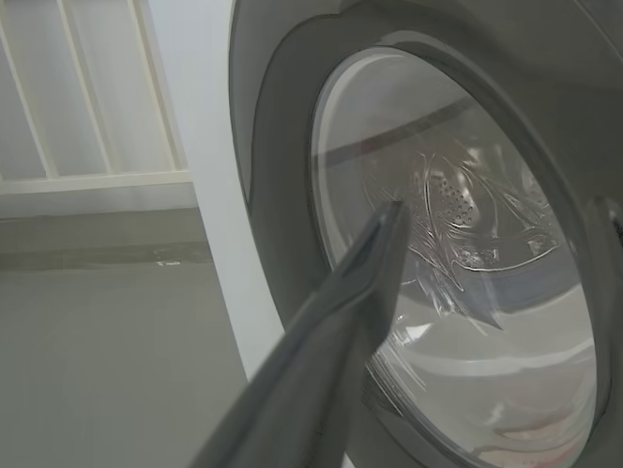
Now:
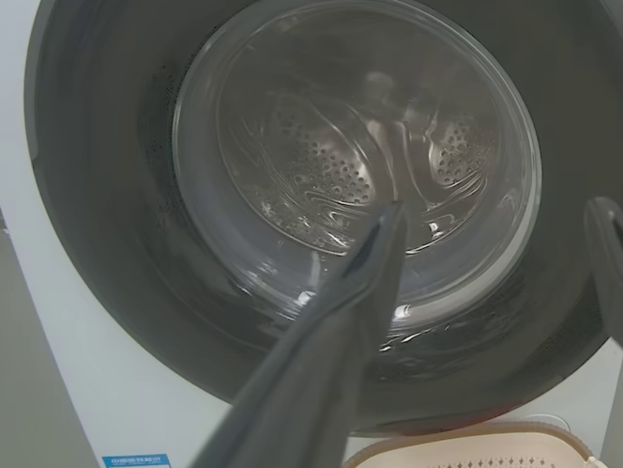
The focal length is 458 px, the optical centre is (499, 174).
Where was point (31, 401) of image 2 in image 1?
[197, 407]
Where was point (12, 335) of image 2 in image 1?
[175, 351]
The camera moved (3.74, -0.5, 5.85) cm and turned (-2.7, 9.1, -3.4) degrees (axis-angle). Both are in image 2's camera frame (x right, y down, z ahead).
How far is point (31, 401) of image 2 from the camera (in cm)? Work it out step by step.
Match in image 1: (197, 407)
Lens distortion: too large to triangulate
Depth by eye ≈ 66.8 cm
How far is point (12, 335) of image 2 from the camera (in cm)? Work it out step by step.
Match in image 1: (175, 351)
Lens distortion: too large to triangulate
Depth by eye ≈ 79.0 cm
